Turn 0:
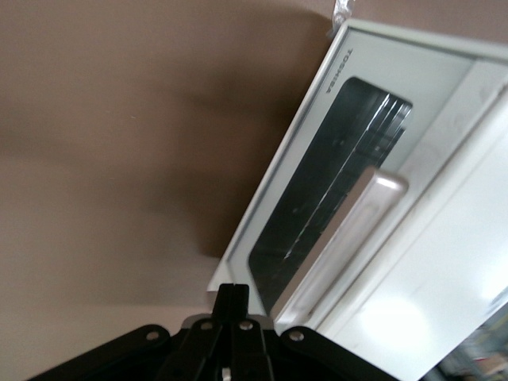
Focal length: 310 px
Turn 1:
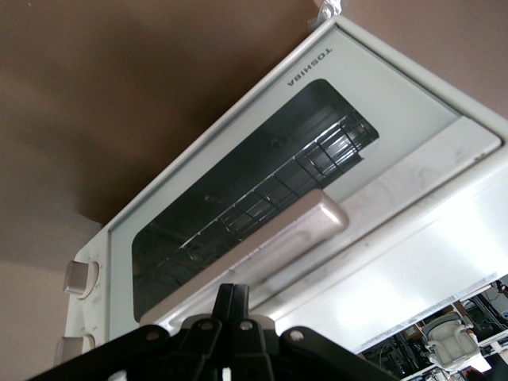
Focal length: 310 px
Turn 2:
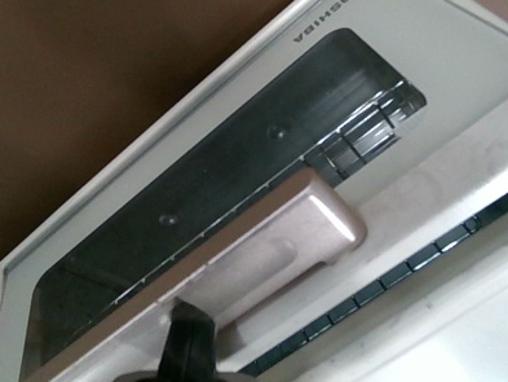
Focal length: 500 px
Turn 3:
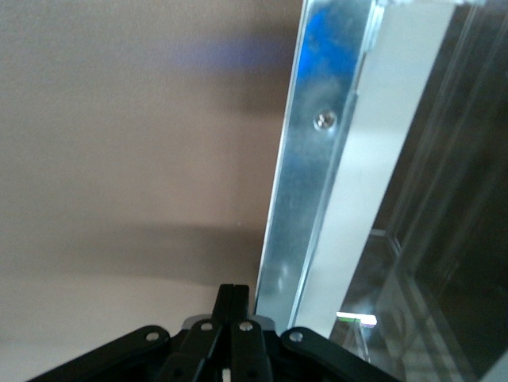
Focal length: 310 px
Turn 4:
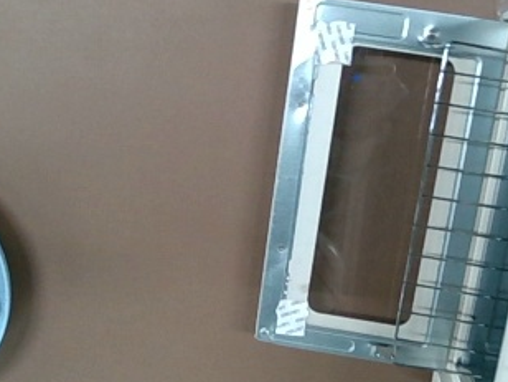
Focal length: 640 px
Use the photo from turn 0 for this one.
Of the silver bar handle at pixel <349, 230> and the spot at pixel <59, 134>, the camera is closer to the silver bar handle at pixel <349, 230>.
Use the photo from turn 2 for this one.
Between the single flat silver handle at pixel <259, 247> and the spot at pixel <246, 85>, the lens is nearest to the single flat silver handle at pixel <259, 247>.
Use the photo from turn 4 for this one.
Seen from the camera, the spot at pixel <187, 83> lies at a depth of 55.0 cm.
